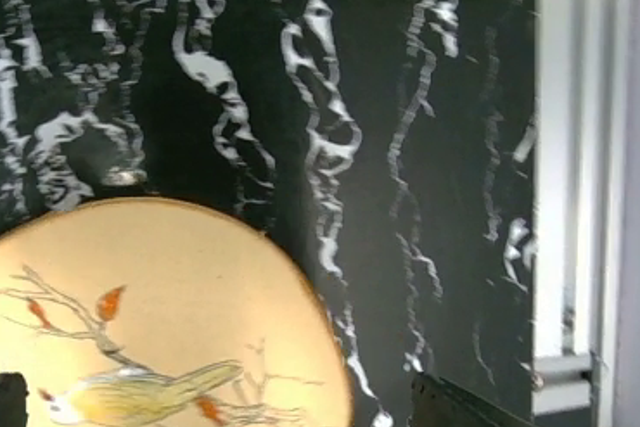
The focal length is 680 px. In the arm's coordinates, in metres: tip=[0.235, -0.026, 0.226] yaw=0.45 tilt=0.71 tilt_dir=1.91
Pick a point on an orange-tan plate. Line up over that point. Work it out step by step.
Orange-tan plate: pixel (168, 337)
Where the gripper would land: (185, 285)
Offset right in the image ~ -0.008 m
Offset up in the image ~ -0.027 m
Image right, in the arm's axes = (cos(yaw), sin(yaw)) = (cos(0.45), sin(0.45)) = (0.900, 0.435)
Image up, in the arm's axes = (-sin(yaw), cos(yaw)) = (-0.435, 0.900)
Move = offset right * image right + offset up * image up = -0.008 * (0.900, 0.435) + (-0.027) * (-0.435, 0.900) = (0.005, -0.028) m
Target = tip + move = (0.235, -0.026) + (0.005, -0.028) = (0.240, -0.054) m
Length of the move = sqrt(0.005**2 + (-0.028)**2) = 0.028 m
Lined up before moving (within 0.02 m)? 0.028 >= 0.02, so no
